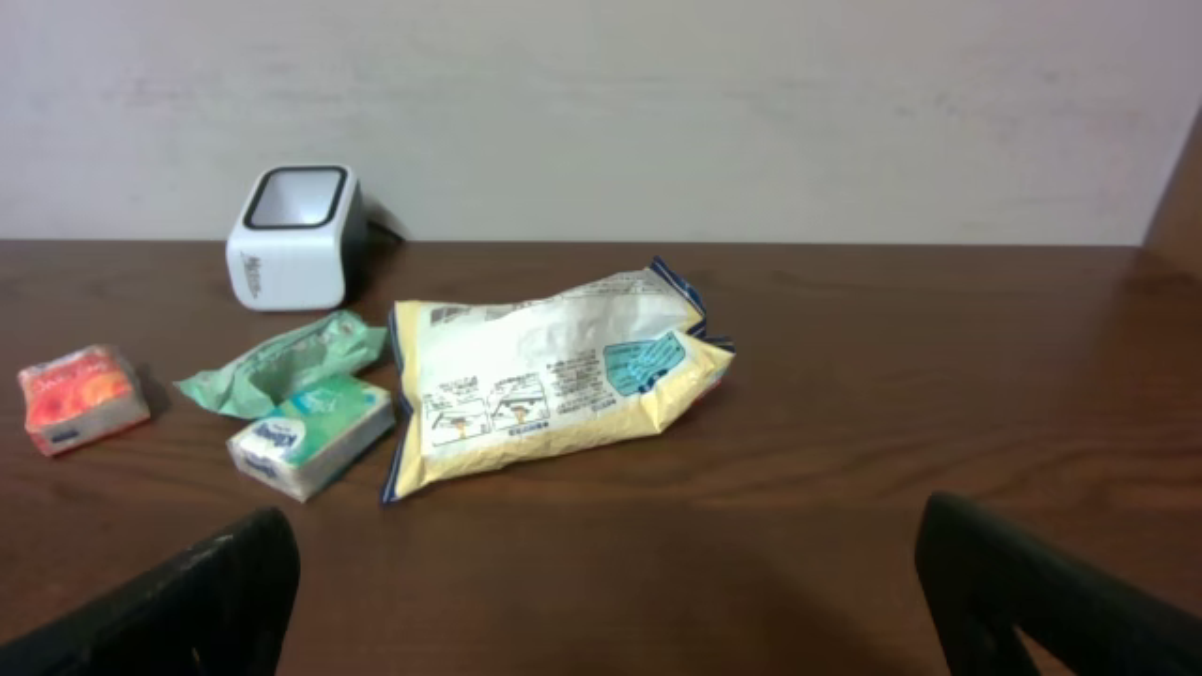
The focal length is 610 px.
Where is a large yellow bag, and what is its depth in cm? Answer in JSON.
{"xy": [560, 374], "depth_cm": 33.2}
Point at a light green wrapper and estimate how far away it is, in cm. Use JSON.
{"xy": [323, 350], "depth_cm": 39.2}
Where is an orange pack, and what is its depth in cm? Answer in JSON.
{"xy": [85, 402], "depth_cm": 34.3}
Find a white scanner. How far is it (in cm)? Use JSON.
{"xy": [297, 237], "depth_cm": 46.3}
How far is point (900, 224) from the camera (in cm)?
58.8
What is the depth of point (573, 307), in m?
0.339
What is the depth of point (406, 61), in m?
0.521
